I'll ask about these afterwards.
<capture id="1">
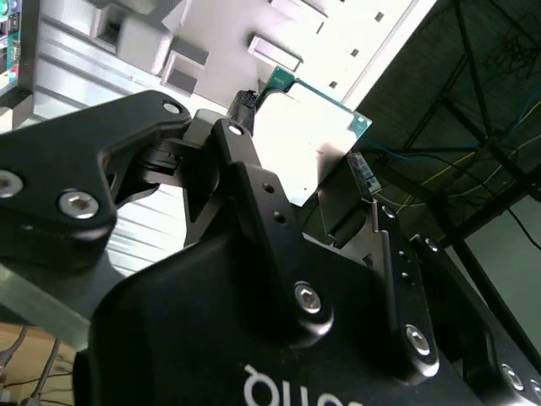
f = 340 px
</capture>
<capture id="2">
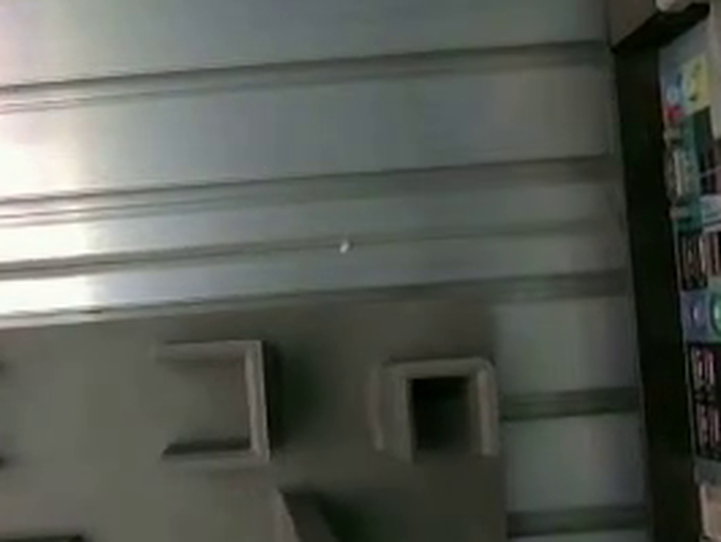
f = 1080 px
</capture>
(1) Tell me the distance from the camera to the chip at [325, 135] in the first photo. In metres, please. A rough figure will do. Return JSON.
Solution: {"result_m": 0.14}
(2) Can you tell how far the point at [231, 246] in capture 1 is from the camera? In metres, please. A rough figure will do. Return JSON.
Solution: {"result_m": 0.08}
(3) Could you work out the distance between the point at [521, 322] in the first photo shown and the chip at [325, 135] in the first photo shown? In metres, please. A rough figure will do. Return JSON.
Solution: {"result_m": 1.30}
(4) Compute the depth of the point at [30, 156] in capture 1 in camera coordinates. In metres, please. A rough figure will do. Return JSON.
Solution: {"result_m": 0.07}
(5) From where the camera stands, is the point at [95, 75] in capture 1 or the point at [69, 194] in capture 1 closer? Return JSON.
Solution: {"result": "point at [69, 194] in capture 1"}
